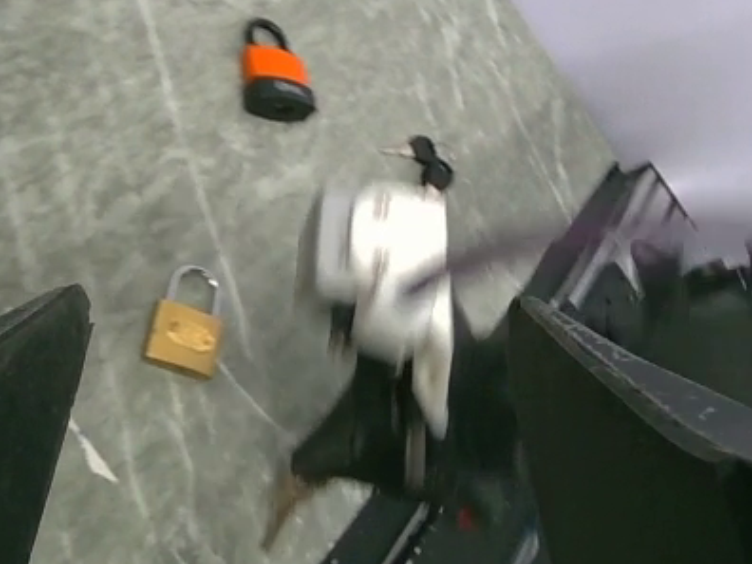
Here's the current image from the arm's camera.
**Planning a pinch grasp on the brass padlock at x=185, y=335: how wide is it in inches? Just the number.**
1.4

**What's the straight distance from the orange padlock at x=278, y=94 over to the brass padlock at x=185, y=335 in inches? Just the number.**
6.5

